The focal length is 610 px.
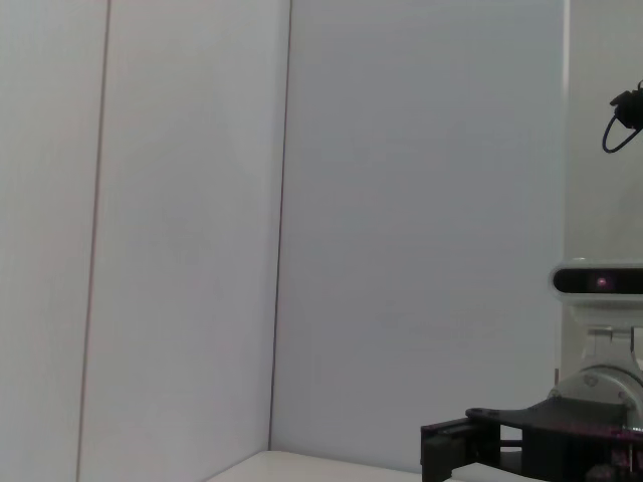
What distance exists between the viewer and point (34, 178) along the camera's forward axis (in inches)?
18.93

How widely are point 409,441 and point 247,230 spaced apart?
14.01 inches

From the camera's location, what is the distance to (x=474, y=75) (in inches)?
30.62

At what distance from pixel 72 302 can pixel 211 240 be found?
0.222m

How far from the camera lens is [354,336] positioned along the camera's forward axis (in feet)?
2.786

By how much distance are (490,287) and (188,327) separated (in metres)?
0.381

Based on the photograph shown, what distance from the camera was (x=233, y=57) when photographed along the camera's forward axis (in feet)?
2.461

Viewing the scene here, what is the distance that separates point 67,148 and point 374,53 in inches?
18.01

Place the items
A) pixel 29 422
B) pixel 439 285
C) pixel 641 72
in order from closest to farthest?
1. pixel 29 422
2. pixel 439 285
3. pixel 641 72

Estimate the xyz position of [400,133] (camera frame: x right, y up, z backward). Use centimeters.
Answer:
(11.4, 14.8, -81.9)

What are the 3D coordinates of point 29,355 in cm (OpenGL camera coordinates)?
(-22.3, -8.8, -48.4)

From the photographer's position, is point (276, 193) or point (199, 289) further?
point (276, 193)

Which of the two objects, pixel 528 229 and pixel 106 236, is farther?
pixel 528 229

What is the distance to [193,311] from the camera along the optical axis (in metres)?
0.695

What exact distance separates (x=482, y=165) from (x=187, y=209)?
0.376 m

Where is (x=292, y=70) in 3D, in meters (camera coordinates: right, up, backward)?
(-0.031, 0.245, -0.868)

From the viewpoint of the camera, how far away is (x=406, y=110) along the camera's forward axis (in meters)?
0.814

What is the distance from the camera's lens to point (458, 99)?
2.588ft

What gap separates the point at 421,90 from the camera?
31.68 inches

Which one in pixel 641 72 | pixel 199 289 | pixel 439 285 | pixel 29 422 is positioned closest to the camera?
pixel 29 422

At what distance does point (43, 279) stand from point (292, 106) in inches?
18.80

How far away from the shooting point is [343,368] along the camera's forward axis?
33.70 inches

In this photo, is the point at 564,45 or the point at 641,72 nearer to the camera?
the point at 564,45
